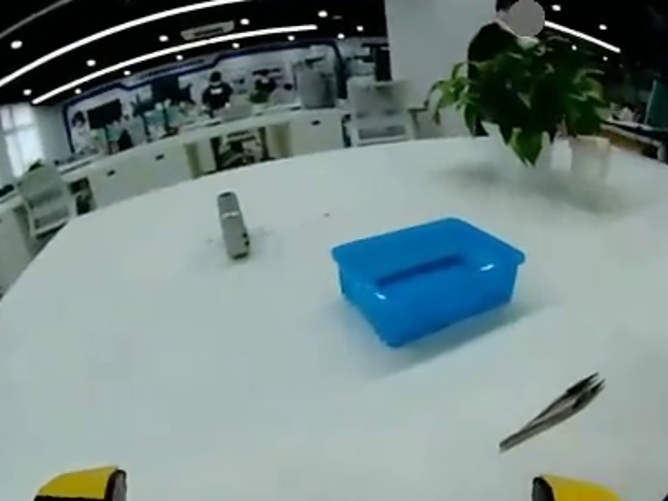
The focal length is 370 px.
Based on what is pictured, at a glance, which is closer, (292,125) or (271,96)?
(292,125)

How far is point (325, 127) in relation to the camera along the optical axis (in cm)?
272.6

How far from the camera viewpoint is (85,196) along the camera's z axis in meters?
2.444

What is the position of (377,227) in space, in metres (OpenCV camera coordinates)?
(0.066, -0.035, 0.555)

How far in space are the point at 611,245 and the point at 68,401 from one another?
0.736 metres

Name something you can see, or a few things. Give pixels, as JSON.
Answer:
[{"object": "container", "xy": [429, 278]}]

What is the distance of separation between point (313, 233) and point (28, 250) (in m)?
2.928

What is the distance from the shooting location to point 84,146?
4.707m

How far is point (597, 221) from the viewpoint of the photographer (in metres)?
0.531

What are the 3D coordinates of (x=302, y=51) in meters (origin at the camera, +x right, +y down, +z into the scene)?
(-0.452, -2.997, 4.876)

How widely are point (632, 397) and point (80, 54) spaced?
651.9 centimetres

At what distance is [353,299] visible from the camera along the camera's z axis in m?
0.362

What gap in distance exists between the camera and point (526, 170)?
32.20 inches

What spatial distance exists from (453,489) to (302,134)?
2.746 metres

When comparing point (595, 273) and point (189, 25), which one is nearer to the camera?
point (595, 273)

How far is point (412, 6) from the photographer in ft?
9.521

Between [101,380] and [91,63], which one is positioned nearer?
[101,380]

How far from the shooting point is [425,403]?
252 millimetres
